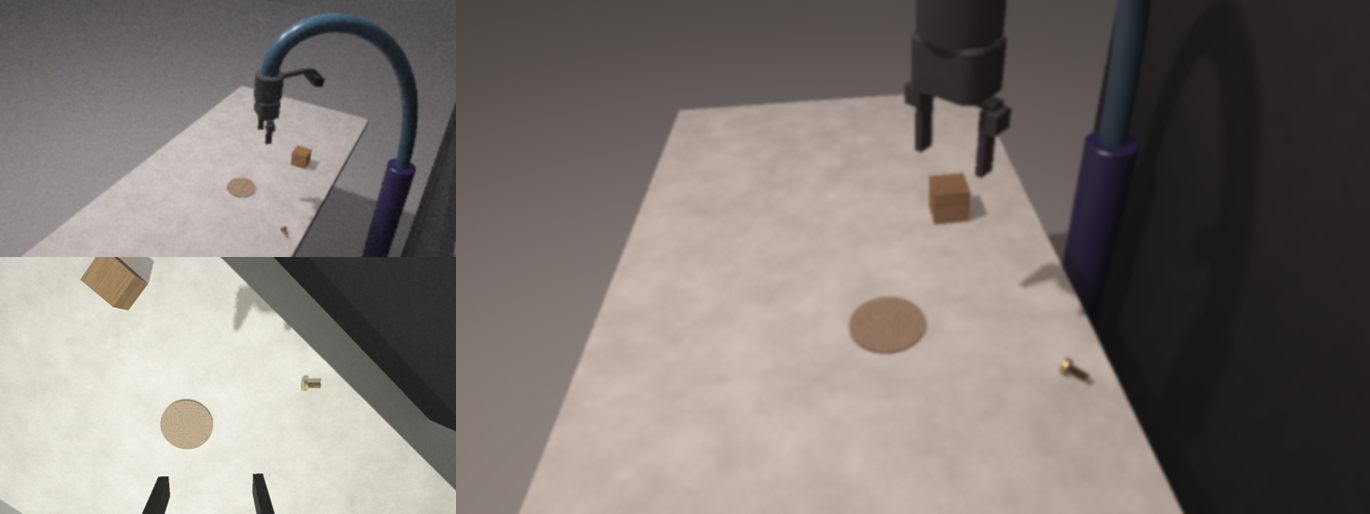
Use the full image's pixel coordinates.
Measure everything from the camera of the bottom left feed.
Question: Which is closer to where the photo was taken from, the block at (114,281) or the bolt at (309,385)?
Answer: The closer one is the block.

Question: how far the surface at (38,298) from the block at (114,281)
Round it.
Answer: Straight line: 15 cm.

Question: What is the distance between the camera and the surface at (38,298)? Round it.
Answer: About 36 cm from the camera.

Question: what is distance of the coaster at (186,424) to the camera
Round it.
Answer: Close to 40 cm.

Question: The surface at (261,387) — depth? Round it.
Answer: About 39 cm.

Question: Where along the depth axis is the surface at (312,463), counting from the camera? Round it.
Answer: Roughly 42 cm from the viewpoint.

